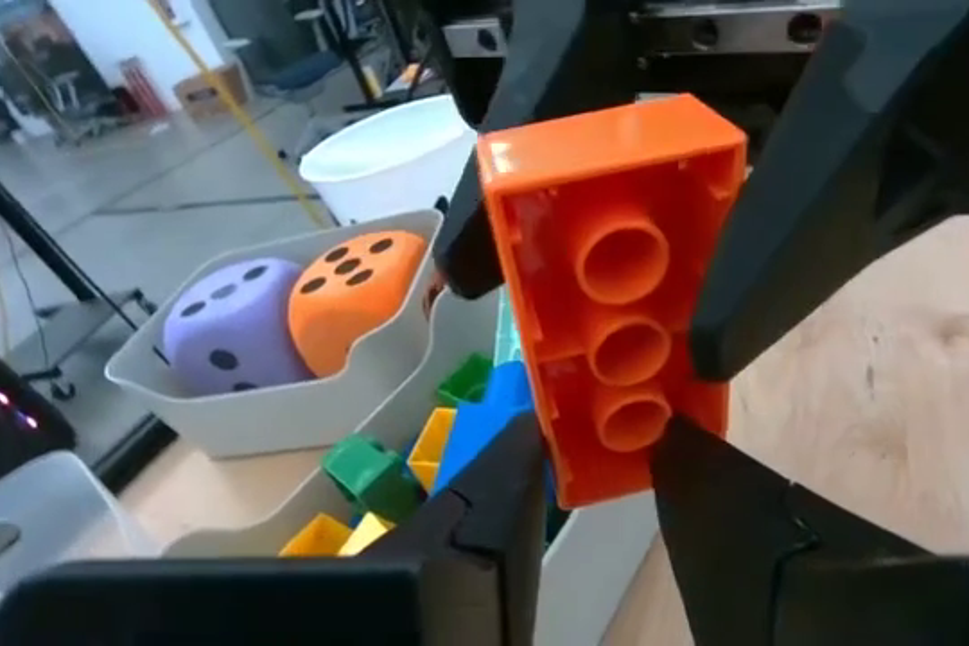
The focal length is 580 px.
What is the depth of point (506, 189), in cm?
7.1
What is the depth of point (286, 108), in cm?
451.1
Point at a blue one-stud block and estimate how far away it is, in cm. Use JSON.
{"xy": [481, 419], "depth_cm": 20.9}
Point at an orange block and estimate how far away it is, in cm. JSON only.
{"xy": [612, 182], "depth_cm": 7.7}
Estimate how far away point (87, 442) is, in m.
2.004
